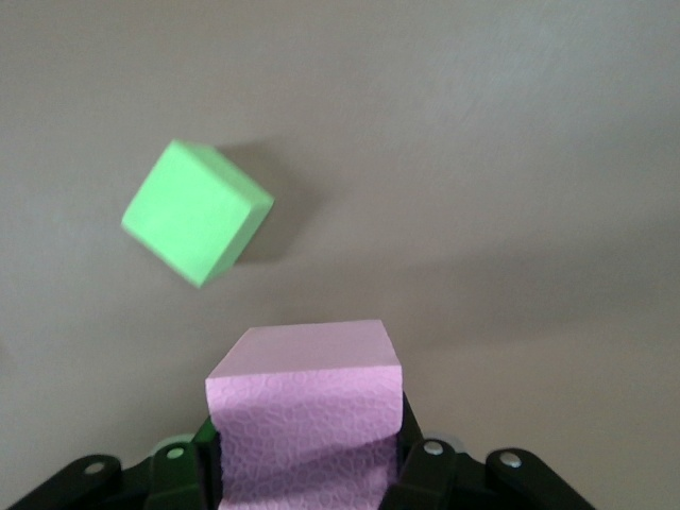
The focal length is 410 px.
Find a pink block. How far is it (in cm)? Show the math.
Position in the image: (305, 397)
Edge pixels: (210, 415), (401, 415)
Size in the image = 401 - 210 = 191 px
True size: about 5.9 cm
Depth = focal length * true size / size in the image = 410 * 5.9 / 191 = 12.7 cm
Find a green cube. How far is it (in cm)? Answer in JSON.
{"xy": [197, 209], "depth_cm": 23.8}
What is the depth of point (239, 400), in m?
0.125
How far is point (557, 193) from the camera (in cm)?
27.5
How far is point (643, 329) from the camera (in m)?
0.286
